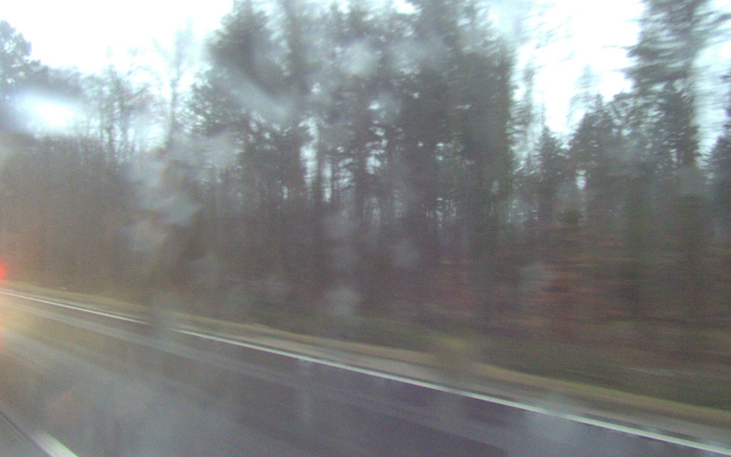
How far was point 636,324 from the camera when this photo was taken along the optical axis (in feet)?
69.7

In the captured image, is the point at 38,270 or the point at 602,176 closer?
the point at 602,176

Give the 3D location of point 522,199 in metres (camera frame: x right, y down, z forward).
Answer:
(5.00, -0.89, 15.30)

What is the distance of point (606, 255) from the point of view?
17141 mm

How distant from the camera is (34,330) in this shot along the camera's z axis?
29.5ft

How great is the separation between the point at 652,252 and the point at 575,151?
4839 mm

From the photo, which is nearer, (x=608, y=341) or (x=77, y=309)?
(x=77, y=309)

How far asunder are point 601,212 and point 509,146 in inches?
432

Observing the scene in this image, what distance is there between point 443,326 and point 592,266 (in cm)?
604

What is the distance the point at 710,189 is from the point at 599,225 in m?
3.97

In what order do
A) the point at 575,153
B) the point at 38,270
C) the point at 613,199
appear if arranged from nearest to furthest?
1. the point at 613,199
2. the point at 575,153
3. the point at 38,270

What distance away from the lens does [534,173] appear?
15.1 meters

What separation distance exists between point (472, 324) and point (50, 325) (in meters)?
17.7

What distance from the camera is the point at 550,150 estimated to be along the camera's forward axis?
33.4 metres

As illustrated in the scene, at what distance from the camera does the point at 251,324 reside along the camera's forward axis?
16619 mm

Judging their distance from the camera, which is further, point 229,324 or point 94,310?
point 229,324

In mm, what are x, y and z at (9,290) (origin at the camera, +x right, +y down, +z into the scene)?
(-10323, 1741, 14130)

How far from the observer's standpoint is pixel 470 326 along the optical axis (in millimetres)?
22147

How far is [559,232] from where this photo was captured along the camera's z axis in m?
17.3

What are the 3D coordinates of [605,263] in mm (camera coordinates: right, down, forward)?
(8555, 1219, 16983)

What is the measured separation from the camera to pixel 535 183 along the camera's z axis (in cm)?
1512

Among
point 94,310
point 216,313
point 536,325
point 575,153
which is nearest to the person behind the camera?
point 94,310

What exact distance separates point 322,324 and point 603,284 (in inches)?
382
